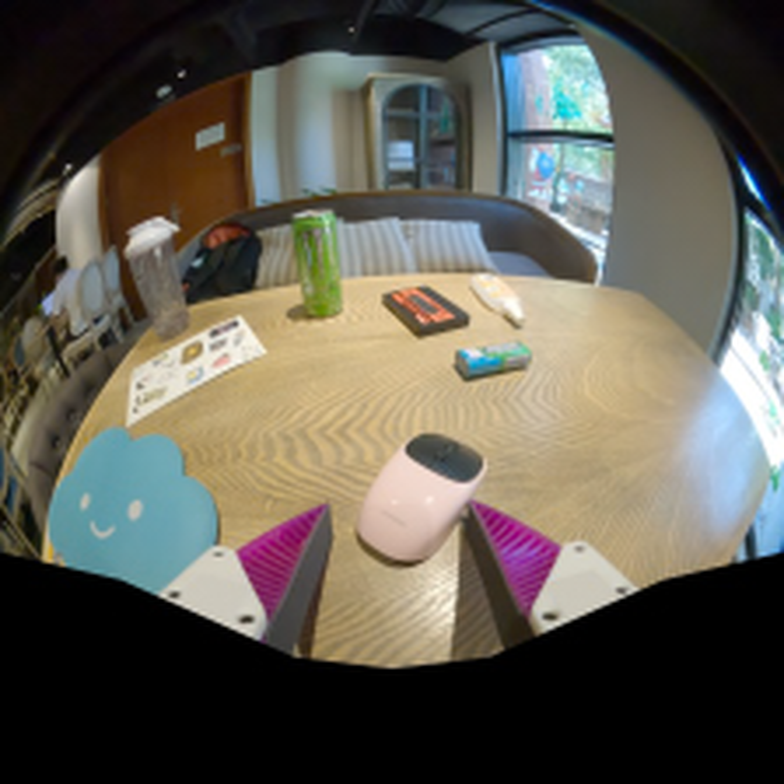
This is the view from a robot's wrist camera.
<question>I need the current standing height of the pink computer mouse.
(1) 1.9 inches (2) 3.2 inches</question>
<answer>1</answer>
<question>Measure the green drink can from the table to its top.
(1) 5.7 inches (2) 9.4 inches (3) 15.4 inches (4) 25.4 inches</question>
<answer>1</answer>
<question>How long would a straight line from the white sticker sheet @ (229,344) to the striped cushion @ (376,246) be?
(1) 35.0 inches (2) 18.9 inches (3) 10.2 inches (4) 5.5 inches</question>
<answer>1</answer>
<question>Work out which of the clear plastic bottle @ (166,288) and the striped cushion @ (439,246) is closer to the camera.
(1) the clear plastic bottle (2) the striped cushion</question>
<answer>1</answer>
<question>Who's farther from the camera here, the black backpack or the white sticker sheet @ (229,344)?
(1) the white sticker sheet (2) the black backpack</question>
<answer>2</answer>
